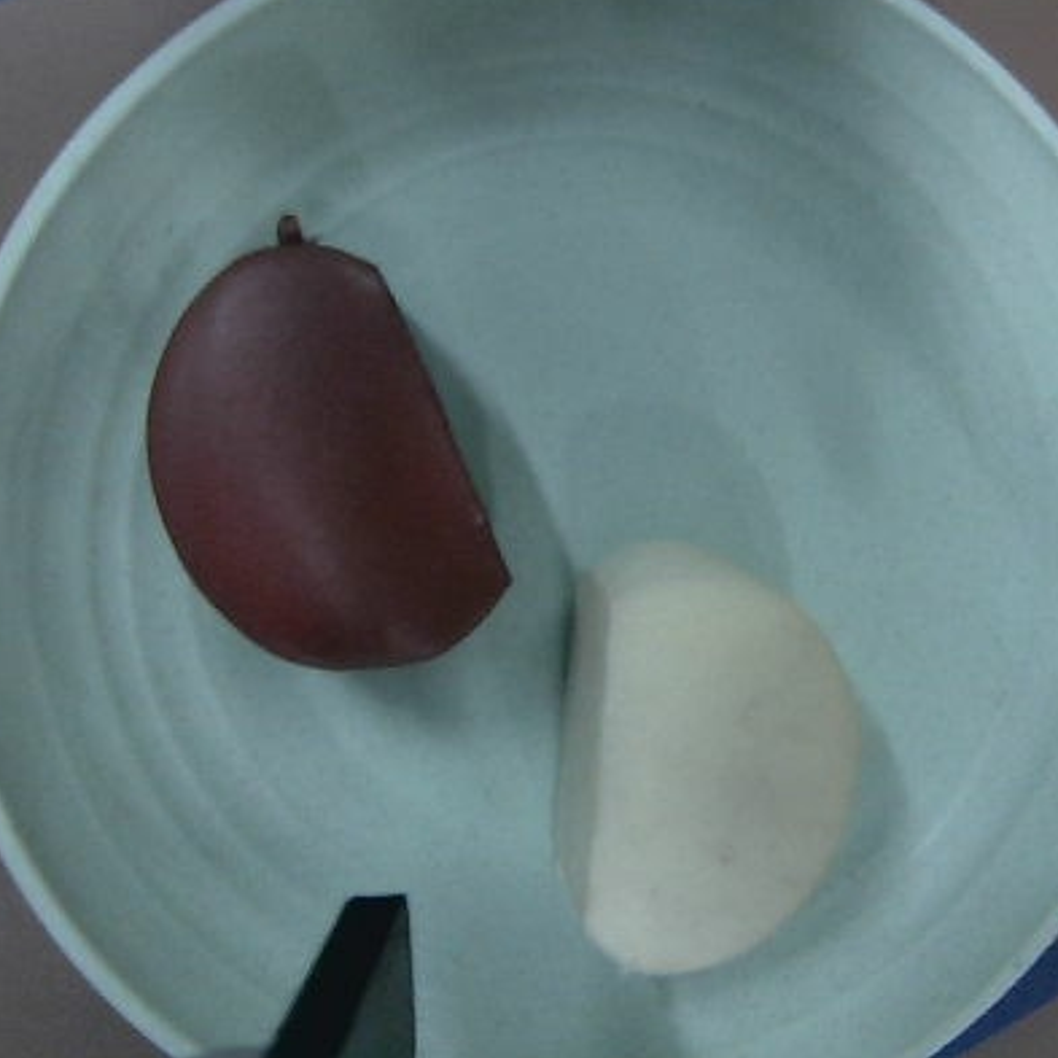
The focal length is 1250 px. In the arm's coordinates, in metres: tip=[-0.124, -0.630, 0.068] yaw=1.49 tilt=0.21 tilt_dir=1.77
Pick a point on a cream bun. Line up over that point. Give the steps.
Cream bun: at (703, 763)
Going straight down, the gripper lands at: (705, 866)
Error right in the picture ≈ 0.001 m
Error up in the picture ≈ 0.015 m
Picture right, in the arm's axes = (cos(yaw), sin(yaw)) = (cos(1.49), sin(1.49)) = (0.081, 0.997)
Picture up, in the arm's axes = (-sin(yaw), cos(yaw)) = (-0.997, 0.081)
Move = error right × picture right + error up × picture up = 0.001 × (0.081, 0.997) + 0.015 × (-0.997, 0.081) = (-0.015, 0.002) m
New position = tip + move = (-0.124, -0.630) + (-0.015, 0.002) = (-0.139, -0.628) m
Distance to move = √((-0.015)² + 0.002²) = 0.015 m
Lined up already (within 0.02 m)? 0.015 < 0.02, so yes
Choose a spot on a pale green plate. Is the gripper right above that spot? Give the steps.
Pale green plate: at (862, 240)
Going straight down, the gripper lands at: (705, 866)
Error right in the picture ≈ 0.038 m
Error up in the picture ≈ 0.096 m
Picture right, in the arm's axes = (cos(yaw), sin(yaw)) = (cos(1.49), sin(1.49)) = (0.081, 0.997)
Picture up, in the arm's axes = (-sin(yaw), cos(yaw)) = (-0.997, 0.081)
Move = error right × picture right + error up × picture up = 0.038 × (0.081, 0.997) + 0.096 × (-0.997, 0.081) = (-0.093, 0.046) m
New position = tip + move = (-0.124, -0.630) + (-0.093, 0.046) = (-0.217, -0.584) m
Distance to move = √((-0.093)² + 0.046²) = 0.104 m
Lined up (within 0.02 m)? 0.104 ≥ 0.02, so no
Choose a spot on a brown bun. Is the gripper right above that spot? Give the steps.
Brown bun: at (310, 480)
Going straight down, the gripper lands at: (705, 866)
Error right in the picture ≈ -0.054 m
Error up in the picture ≈ 0.058 m
Picture right, in the arm's axes = (cos(yaw), sin(yaw)) = (cos(1.49), sin(1.49)) = (0.081, 0.997)
Picture up, in the arm's axes = (-sin(yaw), cos(yaw)) = (-0.997, 0.081)
Move = error right × picture right + error up × picture up = -0.054 × (0.081, 0.997) + 0.058 × (-0.997, 0.081) = (-0.062, -0.049) m
New position = tip + move = (-0.124, -0.630) + (-0.062, -0.049) = (-0.186, -0.679) m
Distance to move = √((-0.062)² + (-0.049)²) = 0.079 m
Lined up (within 0.02 m)? 0.079 ≥ 0.02, so no
